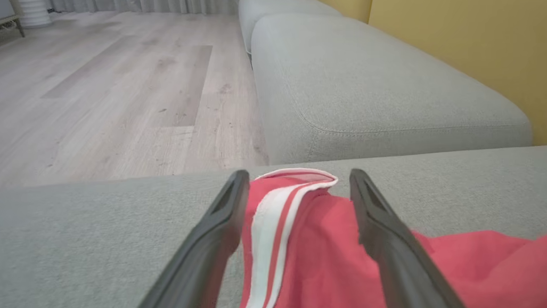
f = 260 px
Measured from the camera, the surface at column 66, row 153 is 93 centimetres away.
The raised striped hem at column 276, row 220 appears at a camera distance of 14 centimetres.
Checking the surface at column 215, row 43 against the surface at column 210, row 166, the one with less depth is the surface at column 210, row 166.
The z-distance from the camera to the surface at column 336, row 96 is 51 centimetres.
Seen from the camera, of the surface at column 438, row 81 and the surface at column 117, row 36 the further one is the surface at column 117, row 36.
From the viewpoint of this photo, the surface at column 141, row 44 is 200 centimetres away.
